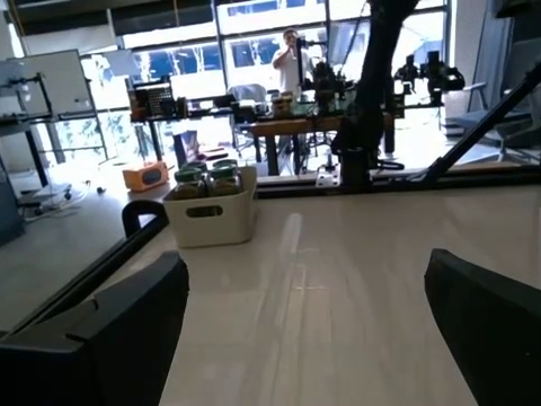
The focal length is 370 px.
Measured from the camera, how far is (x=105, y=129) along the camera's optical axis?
12.600 feet

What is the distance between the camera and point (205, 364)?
0.361 meters

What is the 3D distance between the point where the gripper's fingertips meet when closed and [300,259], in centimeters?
43.1

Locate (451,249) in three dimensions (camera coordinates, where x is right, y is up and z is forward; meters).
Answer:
(0.258, -0.067, 0.517)

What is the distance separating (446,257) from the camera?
97mm

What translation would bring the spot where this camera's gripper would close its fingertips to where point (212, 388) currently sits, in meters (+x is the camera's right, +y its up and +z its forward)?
(-0.064, -0.149, 0.221)

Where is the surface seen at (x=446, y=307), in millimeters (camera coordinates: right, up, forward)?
(45, -27, 93)

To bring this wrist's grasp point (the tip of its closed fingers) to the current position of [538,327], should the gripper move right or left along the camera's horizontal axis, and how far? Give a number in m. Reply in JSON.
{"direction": "right", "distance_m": 0.038}

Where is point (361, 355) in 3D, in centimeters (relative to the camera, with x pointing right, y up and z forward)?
(8.7, -14.7, 34.7)

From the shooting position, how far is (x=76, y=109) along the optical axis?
3.441 meters

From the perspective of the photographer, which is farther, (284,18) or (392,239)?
(284,18)

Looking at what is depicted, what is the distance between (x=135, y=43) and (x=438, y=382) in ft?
14.298

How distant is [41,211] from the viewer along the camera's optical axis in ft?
11.241

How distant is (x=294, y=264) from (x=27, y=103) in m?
3.822

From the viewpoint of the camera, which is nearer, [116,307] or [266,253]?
[116,307]

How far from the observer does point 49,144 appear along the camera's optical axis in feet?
12.922

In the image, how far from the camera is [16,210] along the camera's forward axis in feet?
10.283

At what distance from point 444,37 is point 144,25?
3.022 meters

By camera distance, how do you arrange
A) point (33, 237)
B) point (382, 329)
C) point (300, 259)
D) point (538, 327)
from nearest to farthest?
point (538, 327) < point (382, 329) < point (300, 259) < point (33, 237)

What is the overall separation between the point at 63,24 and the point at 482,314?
16.038ft

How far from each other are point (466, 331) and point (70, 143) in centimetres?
448.8

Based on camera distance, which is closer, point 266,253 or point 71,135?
point 266,253

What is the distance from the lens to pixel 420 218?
62.7 centimetres

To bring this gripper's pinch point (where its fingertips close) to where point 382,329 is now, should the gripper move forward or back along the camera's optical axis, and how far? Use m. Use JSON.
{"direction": "forward", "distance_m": 0.267}

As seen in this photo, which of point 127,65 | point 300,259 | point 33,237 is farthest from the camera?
point 127,65

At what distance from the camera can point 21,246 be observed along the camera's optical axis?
8.843 feet

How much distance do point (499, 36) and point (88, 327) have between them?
3630 millimetres
